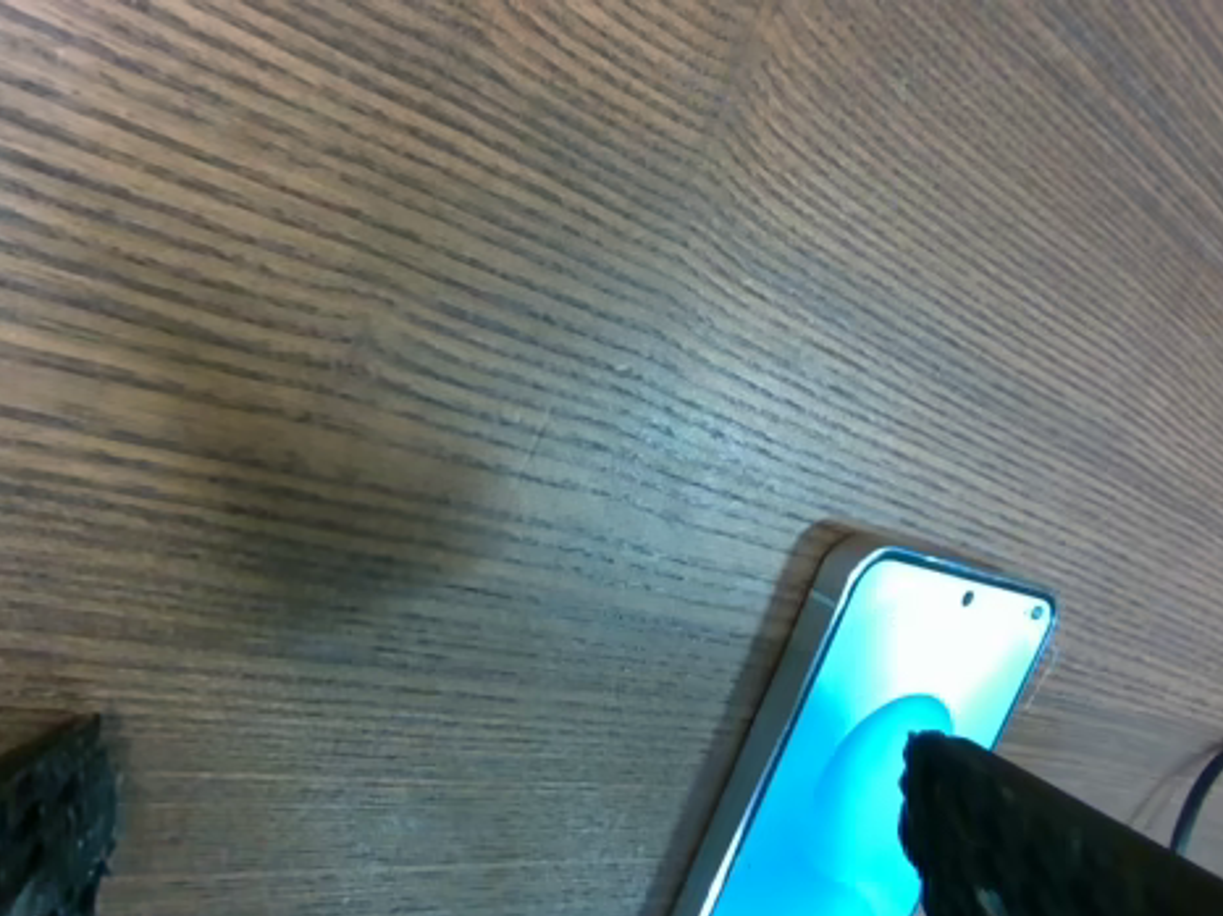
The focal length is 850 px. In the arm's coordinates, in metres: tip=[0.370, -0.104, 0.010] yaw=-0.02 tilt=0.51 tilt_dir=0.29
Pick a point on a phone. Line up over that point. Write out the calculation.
Phone: at (925, 631)
Going straight down, the gripper lands at: (429, 672)
Gap right in the image ≈ 0.094 m
Gap up in the image ≈ -0.013 m (measured in the arm's xy plane; from this camera angle, the point appears above the landing spot)
Image right, in the arm's axes = (cos(yaw), sin(yaw)) = (cos(-0.02), sin(-0.02)) = (1.000, -0.020)
Image up, in the arm's axes = (-sin(yaw), cos(yaw)) = (0.020, 1.000)
Move = gap right * image right + gap up * image up = 0.094 * (1.000, -0.020) + (-0.013) * (0.020, 1.000) = (0.094, -0.015) m
Goal = tip + move = (0.370, -0.104) + (0.094, -0.015) = (0.464, -0.119) m
Distance to move = sqrt(0.094^2 + (-0.015)^2) = 0.095 m
Lined up already (within 0.02 m)? 0.095 >= 0.02, so no
